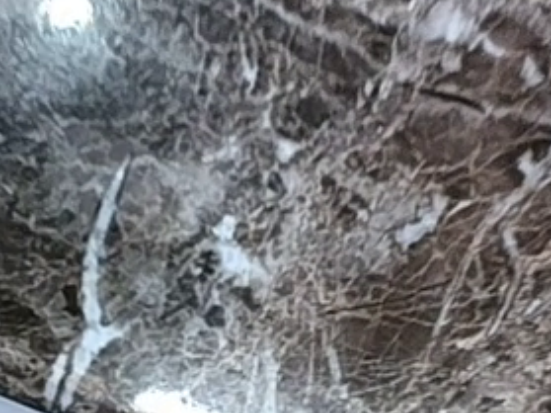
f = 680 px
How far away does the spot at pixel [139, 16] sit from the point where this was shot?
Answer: It's roughly 17.1 centimetres from the lens.
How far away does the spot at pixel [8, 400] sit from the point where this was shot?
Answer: It's roughly 17.2 centimetres from the lens.
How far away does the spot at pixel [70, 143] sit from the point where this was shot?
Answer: It's roughly 17.5 centimetres from the lens.
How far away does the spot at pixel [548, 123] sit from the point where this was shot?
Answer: It's roughly 16.1 centimetres from the lens.
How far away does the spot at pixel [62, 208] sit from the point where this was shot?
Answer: It's roughly 17.5 centimetres from the lens.
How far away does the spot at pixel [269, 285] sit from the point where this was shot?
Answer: It's roughly 17.0 centimetres from the lens.
